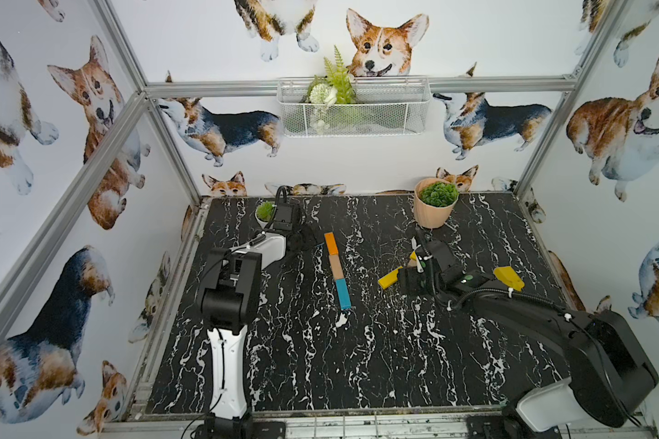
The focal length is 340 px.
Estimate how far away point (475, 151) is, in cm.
115.1
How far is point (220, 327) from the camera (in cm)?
59.5
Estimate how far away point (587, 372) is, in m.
0.44
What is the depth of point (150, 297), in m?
0.98
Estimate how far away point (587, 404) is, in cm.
47.1
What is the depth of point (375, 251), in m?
1.09
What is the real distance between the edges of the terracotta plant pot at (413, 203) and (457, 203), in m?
0.13
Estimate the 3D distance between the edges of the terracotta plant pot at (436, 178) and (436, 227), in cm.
16.2
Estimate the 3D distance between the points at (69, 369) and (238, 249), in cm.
42.7
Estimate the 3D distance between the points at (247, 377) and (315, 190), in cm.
67.4
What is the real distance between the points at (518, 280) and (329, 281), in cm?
55.2
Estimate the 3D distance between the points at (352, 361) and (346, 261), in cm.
30.4
